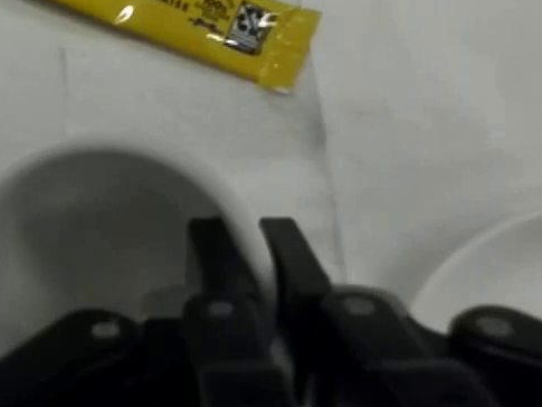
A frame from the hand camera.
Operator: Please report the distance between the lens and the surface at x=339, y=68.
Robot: I'd estimate 27.0 centimetres.
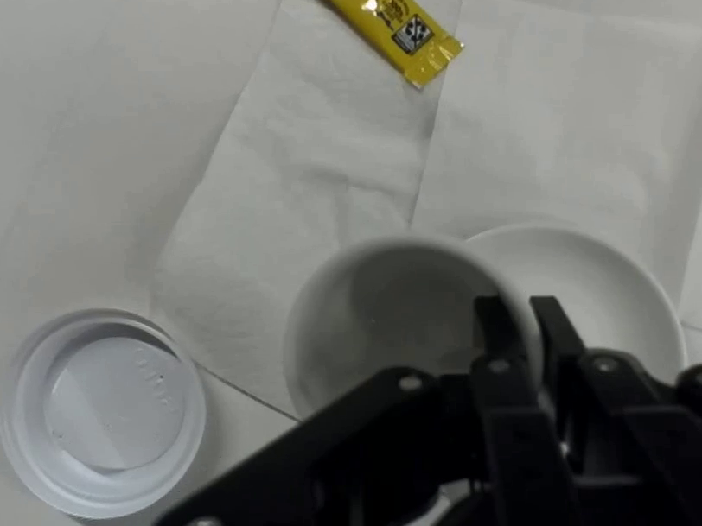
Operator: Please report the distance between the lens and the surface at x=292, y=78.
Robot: I'd estimate 28.9 centimetres.
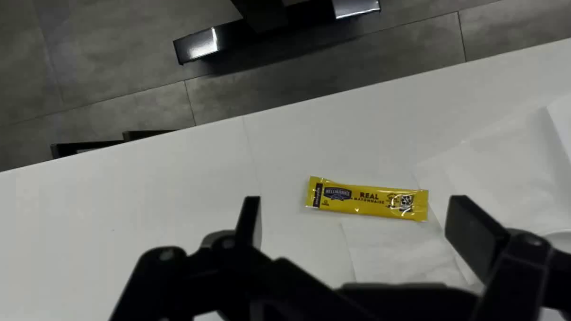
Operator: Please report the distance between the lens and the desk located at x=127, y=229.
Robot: I'd estimate 34.9 centimetres.
